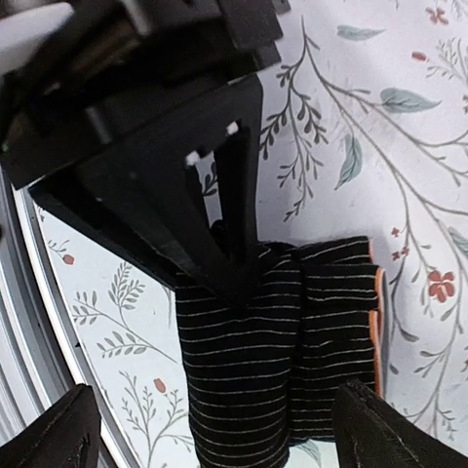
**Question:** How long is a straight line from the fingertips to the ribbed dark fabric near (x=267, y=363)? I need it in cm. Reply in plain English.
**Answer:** 2.4 centimetres.

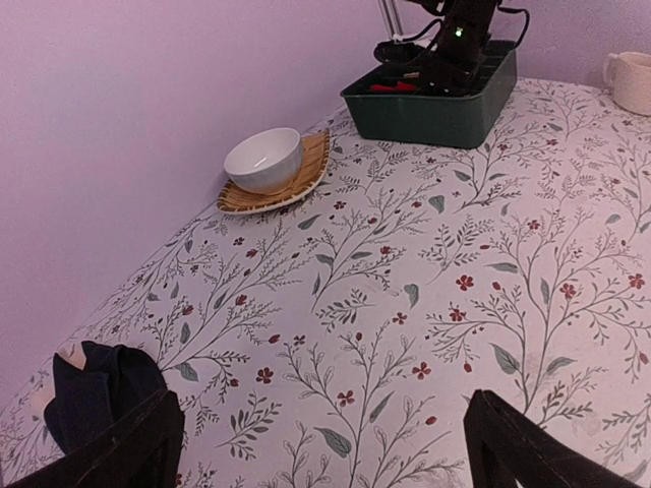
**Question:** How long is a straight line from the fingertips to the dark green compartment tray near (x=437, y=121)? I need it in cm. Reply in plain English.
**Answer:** 42.9 centimetres.

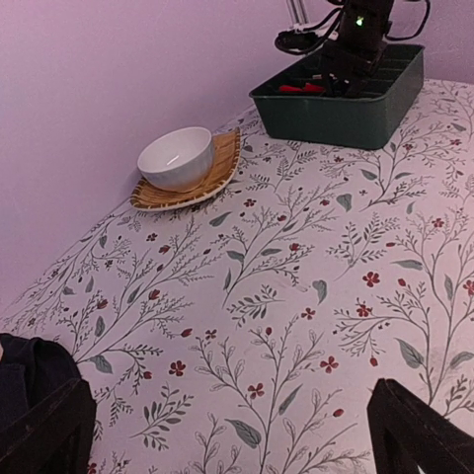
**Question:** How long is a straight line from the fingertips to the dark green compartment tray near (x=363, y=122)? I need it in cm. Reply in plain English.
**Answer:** 41.7 centimetres.

